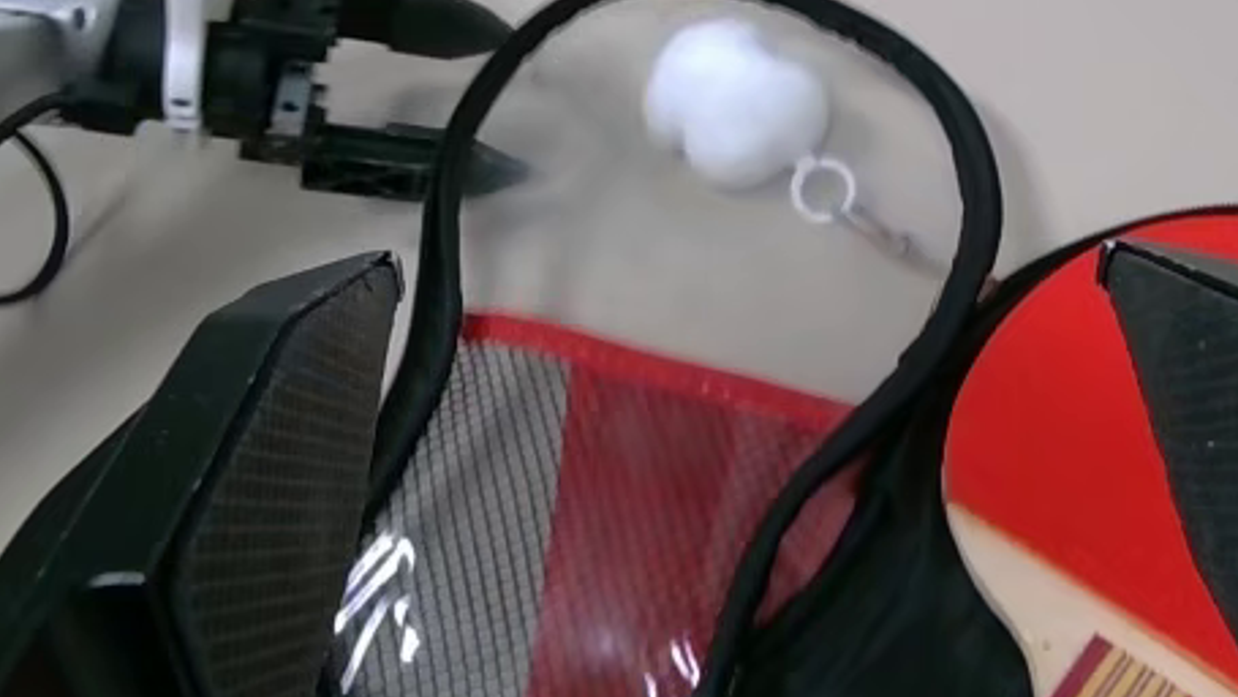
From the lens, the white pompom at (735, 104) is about 365 millimetres away.
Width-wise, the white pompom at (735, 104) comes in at 61 millimetres.
